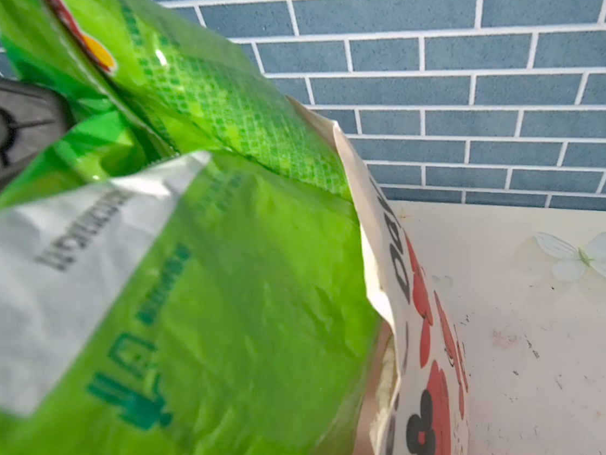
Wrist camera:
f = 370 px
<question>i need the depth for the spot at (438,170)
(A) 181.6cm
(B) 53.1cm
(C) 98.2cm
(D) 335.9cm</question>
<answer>B</answer>
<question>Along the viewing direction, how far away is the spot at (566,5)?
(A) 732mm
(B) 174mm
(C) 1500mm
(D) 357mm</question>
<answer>D</answer>
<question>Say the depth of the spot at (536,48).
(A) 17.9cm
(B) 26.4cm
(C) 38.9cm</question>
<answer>C</answer>
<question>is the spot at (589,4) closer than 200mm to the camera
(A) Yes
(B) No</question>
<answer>B</answer>
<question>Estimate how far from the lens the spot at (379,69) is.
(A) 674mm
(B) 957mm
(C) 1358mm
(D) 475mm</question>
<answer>D</answer>
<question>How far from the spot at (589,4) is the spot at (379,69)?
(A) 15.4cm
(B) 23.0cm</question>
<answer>B</answer>
